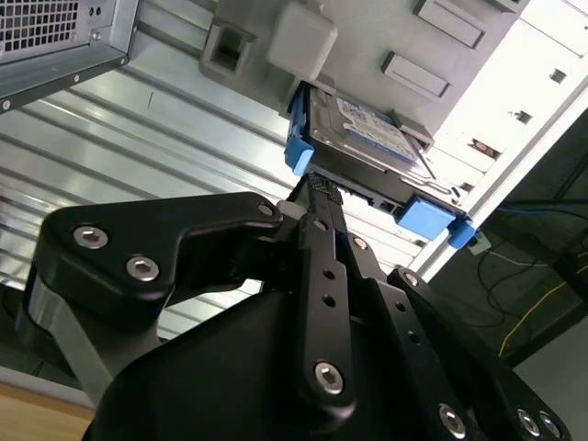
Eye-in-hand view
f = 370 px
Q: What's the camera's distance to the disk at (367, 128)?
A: 24.9 cm.
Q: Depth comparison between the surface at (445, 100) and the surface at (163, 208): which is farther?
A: The surface at (445, 100).
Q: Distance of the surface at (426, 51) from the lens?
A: 29.7 cm.
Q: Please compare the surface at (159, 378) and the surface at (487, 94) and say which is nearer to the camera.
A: The surface at (159, 378).
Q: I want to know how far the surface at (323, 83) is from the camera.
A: 28.6 cm.
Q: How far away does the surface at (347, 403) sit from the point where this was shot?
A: 6.1 cm.
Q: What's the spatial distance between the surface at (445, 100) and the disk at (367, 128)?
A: 11.4 cm.
